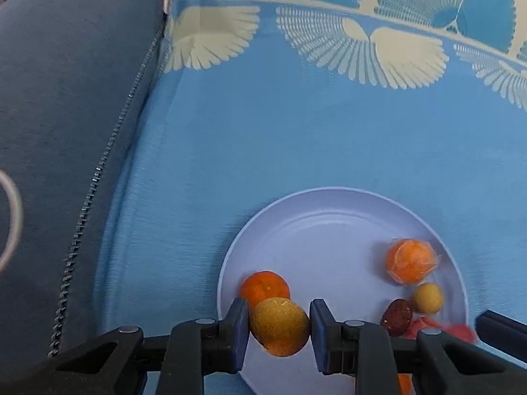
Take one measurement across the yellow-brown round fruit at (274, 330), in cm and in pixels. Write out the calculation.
True span ≈ 2.2 cm
Endpoints: (260, 344), (300, 307)
Apparent span = sqrt((300 - 260)^2 + (344 - 307)^2) = 54 px
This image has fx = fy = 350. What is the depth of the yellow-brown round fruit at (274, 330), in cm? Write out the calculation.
Distance from the camera = focal length * true span / apparent span = 350 * 2.2 / 54 = 14.3 cm
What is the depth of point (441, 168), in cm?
36.4
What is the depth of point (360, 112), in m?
0.399
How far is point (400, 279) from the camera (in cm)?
27.0
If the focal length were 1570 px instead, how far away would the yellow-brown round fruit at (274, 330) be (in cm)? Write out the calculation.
Distance from the camera = focal length * true span / apparent span = 1570 * 2.2 / 54 = 64.0 cm
